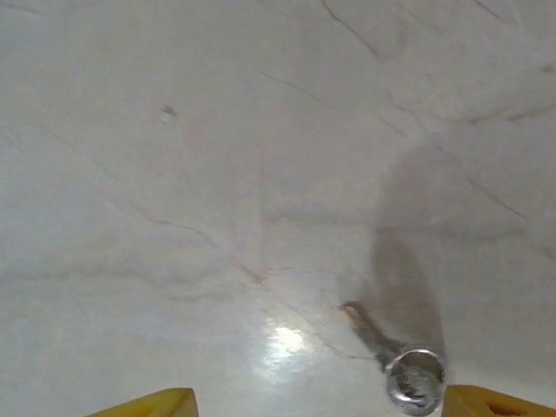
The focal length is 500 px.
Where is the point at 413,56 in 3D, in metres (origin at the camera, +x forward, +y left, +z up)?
(0.118, -0.032, 0.036)

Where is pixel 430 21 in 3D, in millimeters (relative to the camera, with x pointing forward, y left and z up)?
(115, -35, 44)

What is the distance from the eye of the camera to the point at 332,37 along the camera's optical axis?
0.126 metres

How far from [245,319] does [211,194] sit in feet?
0.122

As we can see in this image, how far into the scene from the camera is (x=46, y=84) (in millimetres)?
168

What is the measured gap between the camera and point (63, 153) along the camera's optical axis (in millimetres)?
168

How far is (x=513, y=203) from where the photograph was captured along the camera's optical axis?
0.365 ft

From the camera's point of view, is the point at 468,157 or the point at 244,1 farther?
the point at 244,1

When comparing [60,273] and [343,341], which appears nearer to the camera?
[343,341]

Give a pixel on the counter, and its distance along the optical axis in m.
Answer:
(98, 109), 0.159 m

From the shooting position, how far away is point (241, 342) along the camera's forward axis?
14.6 centimetres

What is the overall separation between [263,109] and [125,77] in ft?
0.154

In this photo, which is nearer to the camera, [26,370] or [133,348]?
[133,348]

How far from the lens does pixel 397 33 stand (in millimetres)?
119

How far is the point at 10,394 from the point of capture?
0.191 meters

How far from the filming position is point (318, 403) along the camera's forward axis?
0.137m

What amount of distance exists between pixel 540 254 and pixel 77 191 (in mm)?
138
